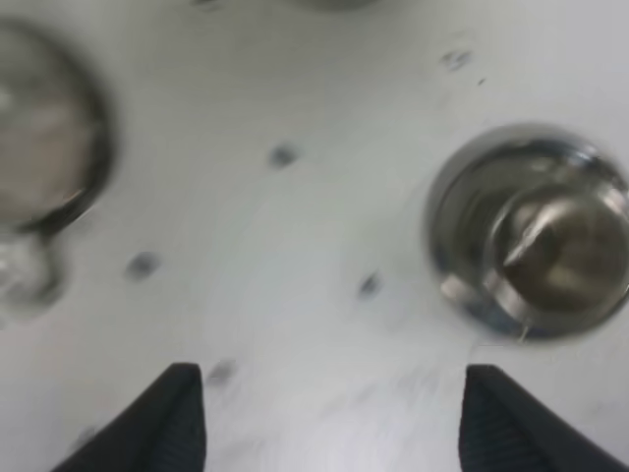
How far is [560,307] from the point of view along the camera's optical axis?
0.239 metres

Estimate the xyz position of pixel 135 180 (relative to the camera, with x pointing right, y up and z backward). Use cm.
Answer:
(-7.9, 2.4, -26.4)

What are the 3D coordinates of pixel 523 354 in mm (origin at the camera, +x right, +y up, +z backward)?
(94, -54, -269)

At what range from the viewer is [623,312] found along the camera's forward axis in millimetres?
265

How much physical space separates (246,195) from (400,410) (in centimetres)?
12.0

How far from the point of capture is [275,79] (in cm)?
25.9

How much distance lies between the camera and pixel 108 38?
257mm

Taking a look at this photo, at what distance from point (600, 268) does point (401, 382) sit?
0.316ft

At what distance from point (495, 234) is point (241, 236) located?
0.357ft

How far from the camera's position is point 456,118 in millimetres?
260

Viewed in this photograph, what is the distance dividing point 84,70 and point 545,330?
0.740ft

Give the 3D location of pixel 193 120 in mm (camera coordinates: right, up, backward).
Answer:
(-52, 50, -261)

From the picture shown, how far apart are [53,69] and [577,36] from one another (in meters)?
0.222

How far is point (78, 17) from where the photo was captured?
0.256 meters

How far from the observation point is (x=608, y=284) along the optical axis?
245 millimetres

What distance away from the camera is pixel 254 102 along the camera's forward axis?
0.853 ft

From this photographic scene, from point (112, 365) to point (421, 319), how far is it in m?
0.141

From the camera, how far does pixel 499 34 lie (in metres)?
0.257
